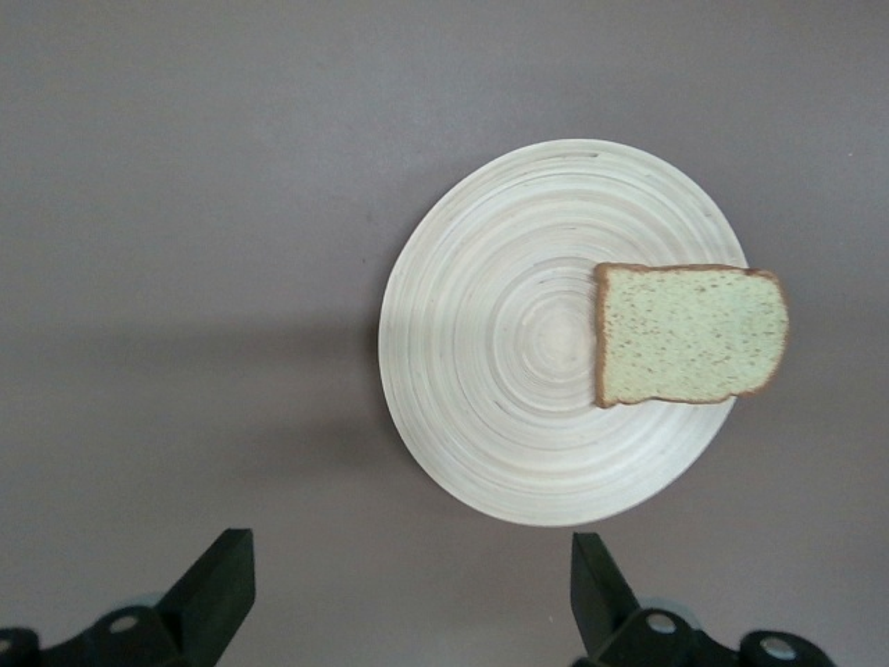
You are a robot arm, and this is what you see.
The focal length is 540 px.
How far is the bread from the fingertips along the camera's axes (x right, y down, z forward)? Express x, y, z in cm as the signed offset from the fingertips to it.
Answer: (20.1, -6.7, 24.9)
